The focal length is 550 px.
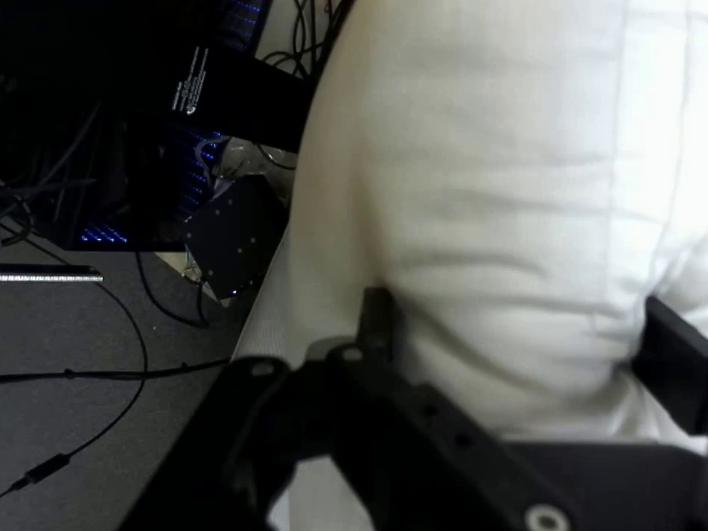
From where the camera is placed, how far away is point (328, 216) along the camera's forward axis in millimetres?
171

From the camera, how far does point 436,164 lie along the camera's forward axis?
5.52 inches

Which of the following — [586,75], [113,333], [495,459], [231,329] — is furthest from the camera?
[113,333]

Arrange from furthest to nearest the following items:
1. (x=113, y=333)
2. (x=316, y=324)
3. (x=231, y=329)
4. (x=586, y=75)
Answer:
(x=113, y=333) → (x=231, y=329) → (x=316, y=324) → (x=586, y=75)

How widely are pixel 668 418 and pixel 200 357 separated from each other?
102.9cm

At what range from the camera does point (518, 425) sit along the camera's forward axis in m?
0.14

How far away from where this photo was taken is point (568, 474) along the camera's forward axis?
86 mm

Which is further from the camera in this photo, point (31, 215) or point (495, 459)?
point (31, 215)

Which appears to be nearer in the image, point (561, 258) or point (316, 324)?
point (561, 258)

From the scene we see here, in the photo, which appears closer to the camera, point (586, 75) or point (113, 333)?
point (586, 75)

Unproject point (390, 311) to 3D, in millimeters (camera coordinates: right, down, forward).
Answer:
(10, 12, 145)

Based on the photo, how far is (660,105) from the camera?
129 millimetres

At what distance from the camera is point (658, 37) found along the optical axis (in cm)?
12.8

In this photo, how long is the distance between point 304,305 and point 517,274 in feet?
0.26

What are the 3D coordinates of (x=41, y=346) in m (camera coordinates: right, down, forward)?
(-0.706, 0.184, 1.304)

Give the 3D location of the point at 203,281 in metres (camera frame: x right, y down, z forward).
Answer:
(-0.215, 0.022, 0.806)

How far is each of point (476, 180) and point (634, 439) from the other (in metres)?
0.08

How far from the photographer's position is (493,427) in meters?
0.14

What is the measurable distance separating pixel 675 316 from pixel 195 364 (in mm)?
1044

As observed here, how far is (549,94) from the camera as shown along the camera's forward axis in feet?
0.42

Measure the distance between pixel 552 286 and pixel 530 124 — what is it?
0.131 feet

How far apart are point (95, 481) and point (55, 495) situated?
0.14 m

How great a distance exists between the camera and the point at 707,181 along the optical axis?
0.13 metres
